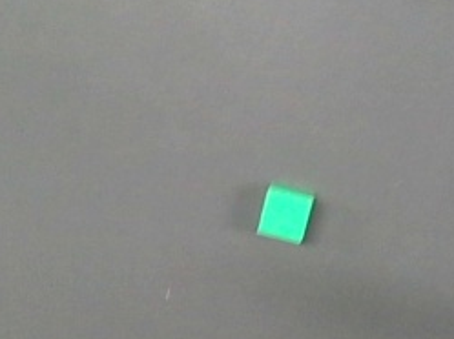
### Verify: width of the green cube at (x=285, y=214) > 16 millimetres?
Yes

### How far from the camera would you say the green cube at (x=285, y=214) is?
About 54.5 centimetres

